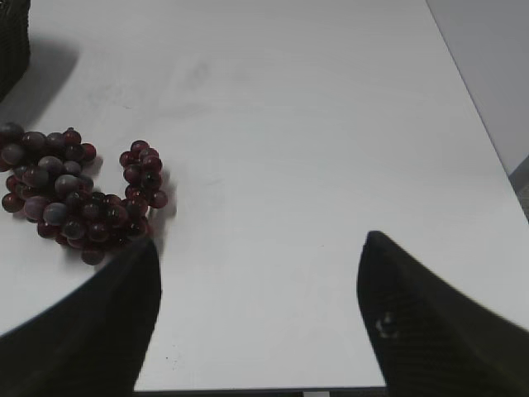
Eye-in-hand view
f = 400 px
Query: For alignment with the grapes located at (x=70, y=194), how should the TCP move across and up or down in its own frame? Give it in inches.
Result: The alignment correction needed for the grapes located at (x=70, y=194) in the gripper's own frame is 6.0 inches left and 2.9 inches down.
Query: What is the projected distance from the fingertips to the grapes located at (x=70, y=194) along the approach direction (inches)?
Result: Along the gripper's pointing direction, the grapes located at (x=70, y=194) lie ahead of the fingertips by 8.0 inches.
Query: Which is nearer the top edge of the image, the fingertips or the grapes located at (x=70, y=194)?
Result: The grapes located at (x=70, y=194) is nearer the top of the image than the fingertips.
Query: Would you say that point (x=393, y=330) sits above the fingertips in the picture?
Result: No.
